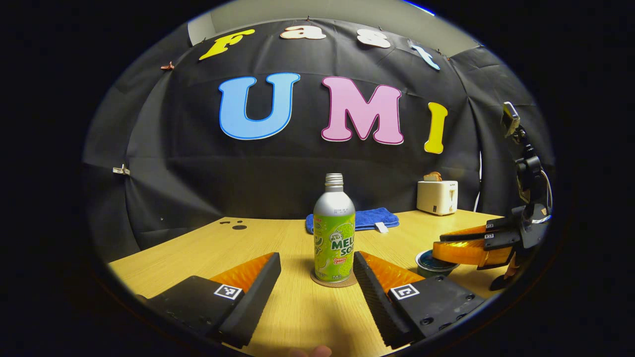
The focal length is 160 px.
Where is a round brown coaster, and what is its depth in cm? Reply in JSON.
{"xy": [351, 280], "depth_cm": 20.9}
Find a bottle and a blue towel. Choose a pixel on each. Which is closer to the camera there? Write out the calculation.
Bottle: at (334, 209), depth ≈ 20.5 cm
Blue towel: at (378, 214), depth ≈ 57.2 cm
Compare the depths: 20.5 < 57.2
Closer to the camera: bottle
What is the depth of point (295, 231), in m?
0.494
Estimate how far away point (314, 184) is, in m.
0.590
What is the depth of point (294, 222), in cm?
59.5
